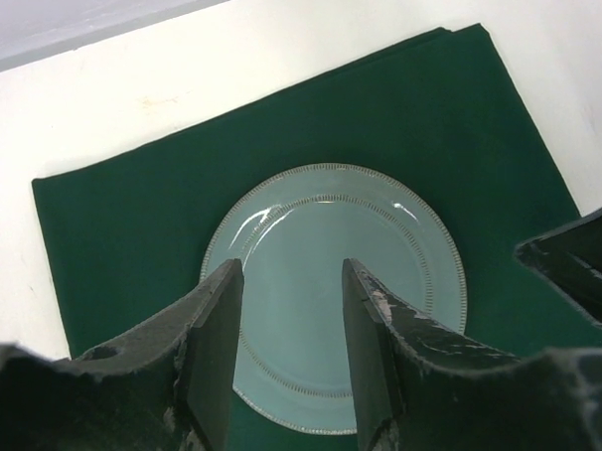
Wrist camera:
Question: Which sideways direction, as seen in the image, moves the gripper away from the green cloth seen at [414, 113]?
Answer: Left

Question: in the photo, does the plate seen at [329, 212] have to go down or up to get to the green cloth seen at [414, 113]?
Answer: Up

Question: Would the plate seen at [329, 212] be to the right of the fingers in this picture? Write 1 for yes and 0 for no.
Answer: 1

